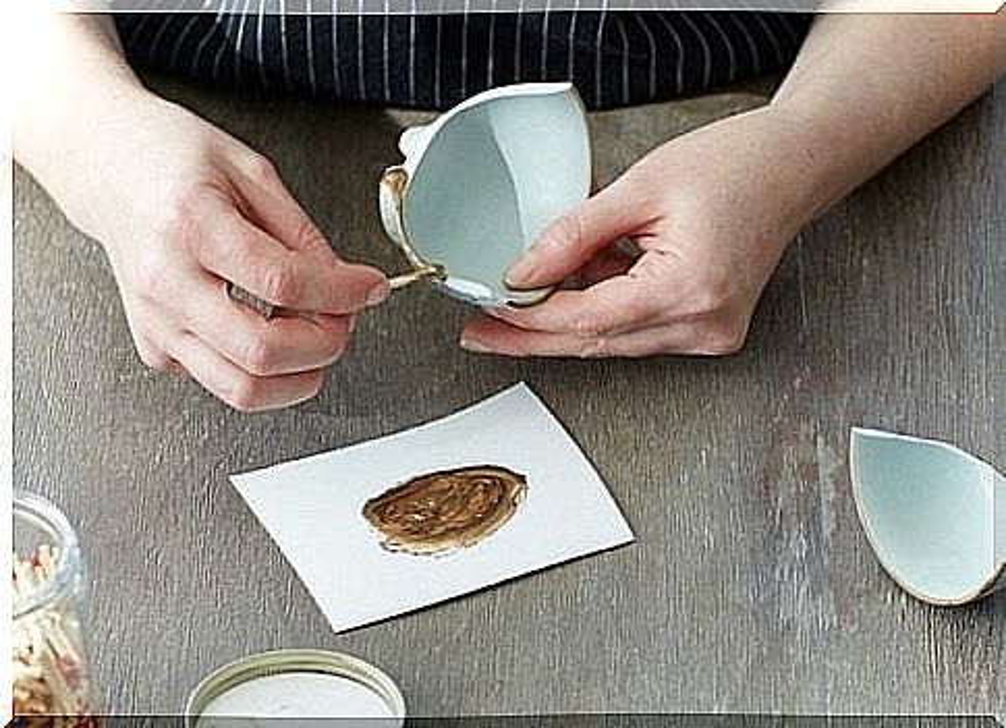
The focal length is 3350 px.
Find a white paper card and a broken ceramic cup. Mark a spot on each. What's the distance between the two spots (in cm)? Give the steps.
White paper card: at (405, 455), depth ≈ 112.0 cm
Broken ceramic cup: at (486, 187), depth ≈ 115.4 cm
Gap in the image plane ≈ 9.5 cm
Depth gap = 115.4 − 112.0 = 3.4 cm
Total distance = √(gap in the image plane² + depth gap²) = √(9.5² + 3.4²) = 10.1 cm
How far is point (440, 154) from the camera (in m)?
1.141
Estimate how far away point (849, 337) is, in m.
1.170
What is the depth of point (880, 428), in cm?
112.9
